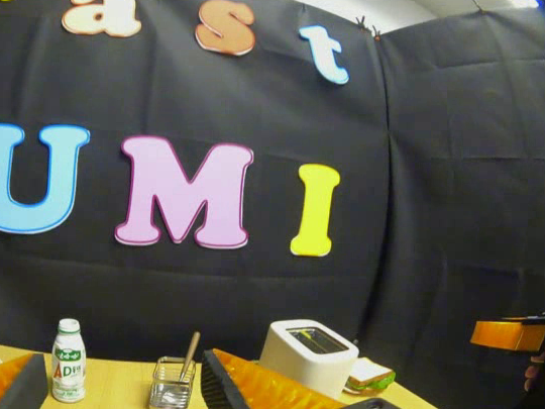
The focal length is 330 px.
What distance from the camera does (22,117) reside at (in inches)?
23.65

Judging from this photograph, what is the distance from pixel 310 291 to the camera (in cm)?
97.3

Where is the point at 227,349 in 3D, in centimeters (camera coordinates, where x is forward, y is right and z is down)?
(86.7, -9.5, 47.9)

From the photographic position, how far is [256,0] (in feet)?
3.101

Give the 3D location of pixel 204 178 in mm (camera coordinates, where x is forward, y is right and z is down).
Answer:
(833, -177, -78)

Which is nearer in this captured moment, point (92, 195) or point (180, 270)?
point (92, 195)

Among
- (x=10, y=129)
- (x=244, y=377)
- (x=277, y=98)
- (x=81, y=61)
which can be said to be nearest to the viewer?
(x=244, y=377)

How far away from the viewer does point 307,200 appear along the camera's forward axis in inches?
37.55

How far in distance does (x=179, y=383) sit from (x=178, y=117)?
71.3 centimetres

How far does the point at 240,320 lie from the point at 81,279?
0.467 meters

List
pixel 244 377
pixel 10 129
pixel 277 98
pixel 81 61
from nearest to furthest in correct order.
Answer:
pixel 244 377
pixel 10 129
pixel 81 61
pixel 277 98

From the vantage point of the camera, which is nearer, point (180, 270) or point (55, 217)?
point (55, 217)

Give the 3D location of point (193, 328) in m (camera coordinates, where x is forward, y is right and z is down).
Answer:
(0.823, -0.194, 0.392)

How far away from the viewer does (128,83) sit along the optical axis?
2.428 ft

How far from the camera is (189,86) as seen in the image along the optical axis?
0.821 m

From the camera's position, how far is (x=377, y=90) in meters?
1.151

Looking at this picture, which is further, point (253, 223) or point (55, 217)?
point (253, 223)

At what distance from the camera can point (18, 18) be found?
568mm

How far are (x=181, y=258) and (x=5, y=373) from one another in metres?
0.744

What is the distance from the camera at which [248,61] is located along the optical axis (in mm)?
903

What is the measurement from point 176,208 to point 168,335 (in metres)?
0.402

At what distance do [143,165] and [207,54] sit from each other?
428 mm

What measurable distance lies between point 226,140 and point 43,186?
0.505 metres
